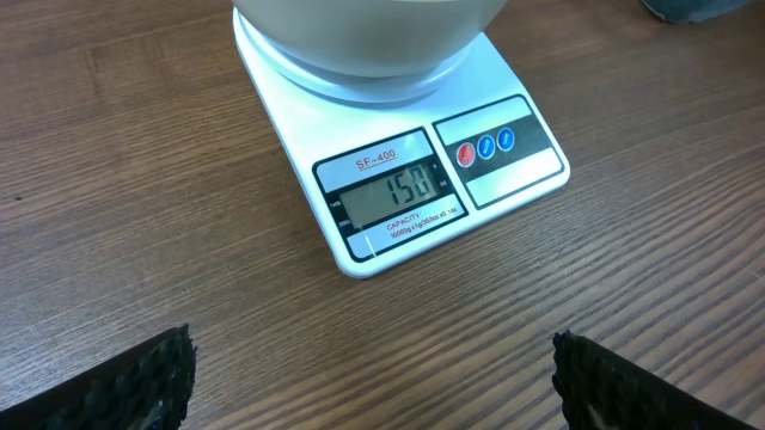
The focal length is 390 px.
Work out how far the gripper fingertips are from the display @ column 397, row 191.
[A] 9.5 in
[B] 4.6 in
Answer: [B] 4.6 in
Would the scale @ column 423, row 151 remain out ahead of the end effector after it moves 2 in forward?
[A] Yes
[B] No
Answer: [A] Yes
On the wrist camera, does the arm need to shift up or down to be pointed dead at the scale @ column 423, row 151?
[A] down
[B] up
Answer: [B] up
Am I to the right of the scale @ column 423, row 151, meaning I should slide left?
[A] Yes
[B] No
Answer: [B] No
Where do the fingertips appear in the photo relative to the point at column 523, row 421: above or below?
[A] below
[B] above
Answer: [B] above
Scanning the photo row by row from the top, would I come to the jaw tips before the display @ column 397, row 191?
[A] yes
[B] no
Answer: [B] no
